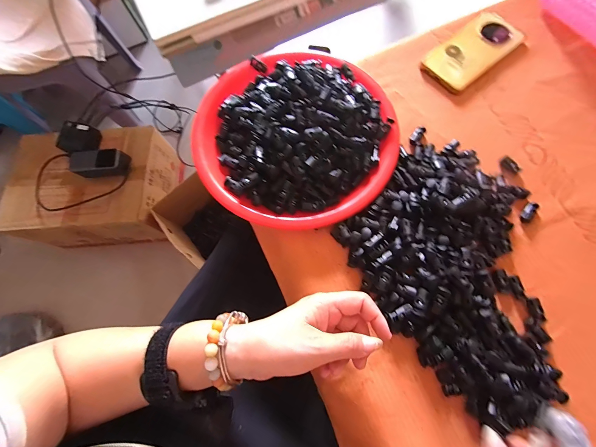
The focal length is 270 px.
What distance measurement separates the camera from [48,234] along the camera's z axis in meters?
0.718

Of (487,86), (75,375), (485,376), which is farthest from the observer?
(487,86)

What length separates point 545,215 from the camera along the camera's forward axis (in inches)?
12.99

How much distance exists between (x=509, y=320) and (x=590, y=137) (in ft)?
0.925

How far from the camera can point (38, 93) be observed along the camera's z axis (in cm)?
103.7

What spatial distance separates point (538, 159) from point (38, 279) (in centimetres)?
142.5

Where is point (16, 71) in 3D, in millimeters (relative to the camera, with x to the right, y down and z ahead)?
(-693, -375, 689)

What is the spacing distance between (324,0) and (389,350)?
665 millimetres

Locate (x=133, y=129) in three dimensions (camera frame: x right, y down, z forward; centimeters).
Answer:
(-45.4, -25.9, 76.6)

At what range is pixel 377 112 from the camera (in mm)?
350

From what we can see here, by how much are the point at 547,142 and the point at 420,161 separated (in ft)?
0.599

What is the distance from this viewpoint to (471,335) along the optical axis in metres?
0.274

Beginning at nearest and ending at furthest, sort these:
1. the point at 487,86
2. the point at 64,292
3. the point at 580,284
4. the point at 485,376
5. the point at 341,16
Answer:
the point at 485,376
the point at 580,284
the point at 487,86
the point at 341,16
the point at 64,292

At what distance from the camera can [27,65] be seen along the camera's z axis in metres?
0.696

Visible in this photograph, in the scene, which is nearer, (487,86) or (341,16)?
(487,86)

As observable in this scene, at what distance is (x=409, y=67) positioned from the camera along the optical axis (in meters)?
0.405

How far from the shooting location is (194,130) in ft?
1.178

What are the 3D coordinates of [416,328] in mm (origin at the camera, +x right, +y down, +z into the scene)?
(124, 109, 283)

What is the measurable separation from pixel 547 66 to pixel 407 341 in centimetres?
44.8

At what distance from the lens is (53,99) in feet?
3.553

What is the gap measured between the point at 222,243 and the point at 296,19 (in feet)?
1.620

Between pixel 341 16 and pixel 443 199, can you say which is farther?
pixel 341 16

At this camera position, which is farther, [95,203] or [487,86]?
[95,203]
